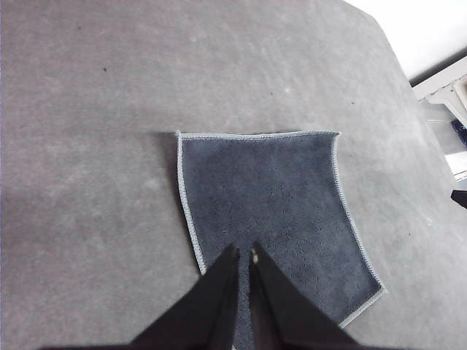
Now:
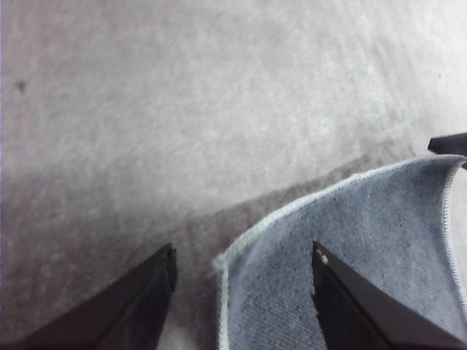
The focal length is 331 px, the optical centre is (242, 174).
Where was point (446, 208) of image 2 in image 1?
[335, 168]
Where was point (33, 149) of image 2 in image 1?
[106, 90]
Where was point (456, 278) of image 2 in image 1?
[347, 214]
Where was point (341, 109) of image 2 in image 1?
[262, 106]
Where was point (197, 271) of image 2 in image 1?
[170, 152]
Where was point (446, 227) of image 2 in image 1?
[337, 180]
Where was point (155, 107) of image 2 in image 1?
[154, 85]
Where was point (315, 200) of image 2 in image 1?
[237, 140]
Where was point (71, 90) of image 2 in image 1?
[120, 73]
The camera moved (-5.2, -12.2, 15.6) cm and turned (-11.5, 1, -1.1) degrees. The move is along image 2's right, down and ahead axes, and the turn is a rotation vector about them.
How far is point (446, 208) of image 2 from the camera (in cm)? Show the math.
In image 1: (335, 168)
Lens distortion: small
Corrected for the turn = (335, 168) rotated by (11.5, -1, 1.1) degrees = (332, 102)
Parallax in x = 332 - 446 = -114 px
Pixels from centre = 332 - 242 = 90 px
Depth = (focal length · move right - pixels from centre · move ahead) / parallax = (331 · (-5.2) - 90 · 15.6) / (-114) = (-1721.2 - 1404) / (-114) = -3125.2 / (-114) = 27.4 cm
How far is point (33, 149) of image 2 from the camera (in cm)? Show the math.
In image 1: (106, 90)
Lens distortion: small
Corrected for the turn = (106, 90) rotated by (11.5, -1, 1.1) degrees = (91, 10)
Parallax in y = 10 - 149 = -139 px
Pixels from centre = 10 - 174 = -164 px
Depth = (focal length · move down - pixels from centre · move ahead) / parallax = (331 · (-12.2) - (-164) · 15.6) / (-139) = (-4038.2 - (-2558.4)) / (-139) = -1479.8 / (-139) = 10.6 cm
